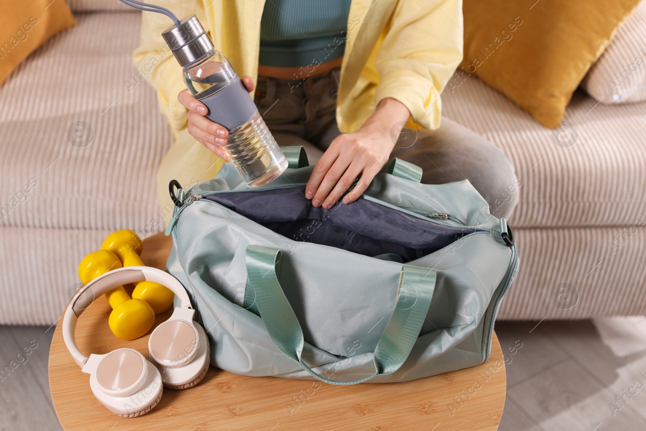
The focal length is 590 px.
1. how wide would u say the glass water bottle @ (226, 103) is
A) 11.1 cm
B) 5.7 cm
B
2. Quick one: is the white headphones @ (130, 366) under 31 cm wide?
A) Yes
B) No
A
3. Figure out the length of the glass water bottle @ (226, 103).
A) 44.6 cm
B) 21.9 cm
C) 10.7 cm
B
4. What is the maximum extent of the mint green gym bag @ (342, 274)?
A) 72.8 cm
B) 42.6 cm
B
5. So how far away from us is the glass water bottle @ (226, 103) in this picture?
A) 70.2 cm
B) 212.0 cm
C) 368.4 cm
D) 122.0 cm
A
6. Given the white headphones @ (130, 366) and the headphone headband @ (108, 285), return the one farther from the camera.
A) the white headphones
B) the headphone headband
B
